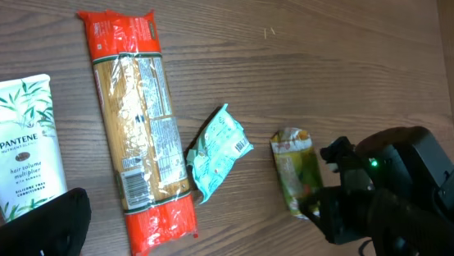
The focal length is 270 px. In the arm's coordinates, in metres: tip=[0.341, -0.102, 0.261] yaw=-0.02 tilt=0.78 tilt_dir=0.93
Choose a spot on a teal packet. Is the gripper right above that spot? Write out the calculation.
Teal packet: pixel (221, 146)
Where the gripper would land: (116, 164)
Offset right in the image: about 0.137 m
Offset up in the image: about 0.025 m
Image right, in the arm's axes = (cos(yaw), sin(yaw)) = (cos(-0.02), sin(-0.02)) = (1.000, -0.020)
Image up, in the arm's axes = (-sin(yaw), cos(yaw)) = (0.020, 1.000)
Move = offset right * image right + offset up * image up = 0.137 * (1.000, -0.020) + 0.025 * (0.020, 1.000) = (0.138, 0.022) m
Goal = tip + move = (0.341, -0.102) + (0.138, 0.022) = (0.479, -0.080) m
Distance to move = sqrt(0.138^2 + 0.022^2) = 0.140 m
Lined up (within 0.02 m)? 0.140 >= 0.02, so no
